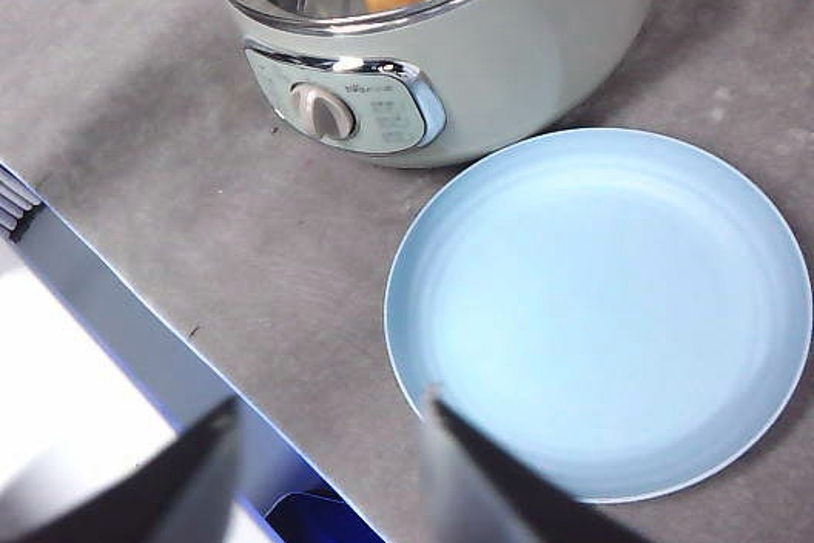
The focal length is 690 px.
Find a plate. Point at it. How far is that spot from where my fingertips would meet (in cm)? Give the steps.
Where the fingertips would meet: pixel (332, 412), depth ≈ 13.4 cm
Plate: pixel (598, 304), depth ≈ 36.4 cm
Forward = object depth - fingertip depth = 36.4 - 13.4 = 23.0 cm
Right of the fingertips ≈ 13.9 cm
Down from the fingertips ≈ -1.2 cm
Distance = √(forward² + right² + down²) = √(23.0² + 13.9² + (-1.2)²) = 26.9 cm
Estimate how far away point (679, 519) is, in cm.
31.3
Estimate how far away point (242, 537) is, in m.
0.39
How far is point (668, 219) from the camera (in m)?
0.37
